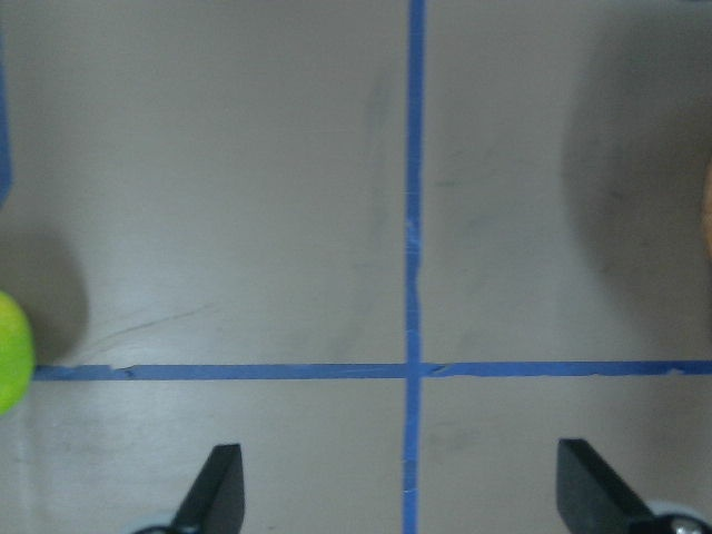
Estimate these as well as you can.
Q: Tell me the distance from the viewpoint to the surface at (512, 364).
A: about 32.9 cm
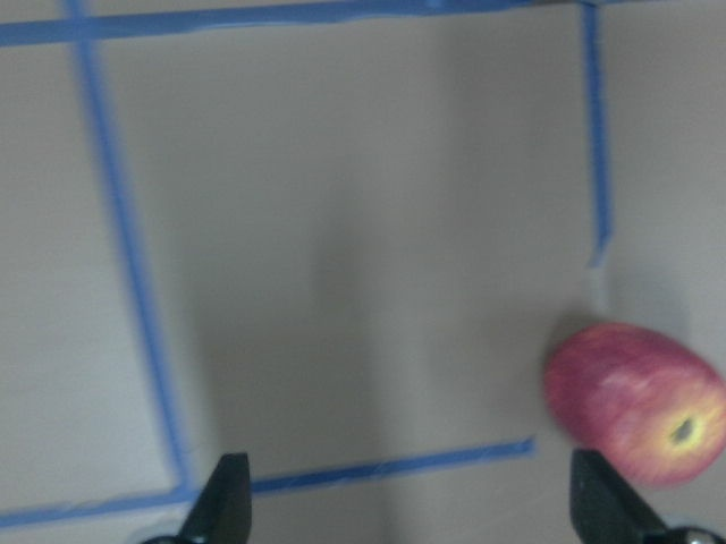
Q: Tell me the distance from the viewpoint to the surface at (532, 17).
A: about 25.0 cm
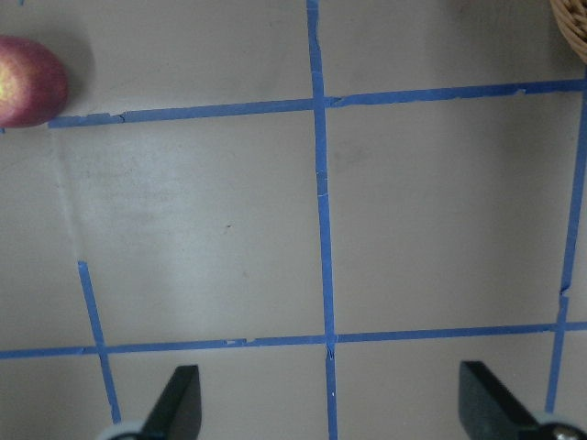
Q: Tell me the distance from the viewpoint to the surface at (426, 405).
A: about 47.0 cm
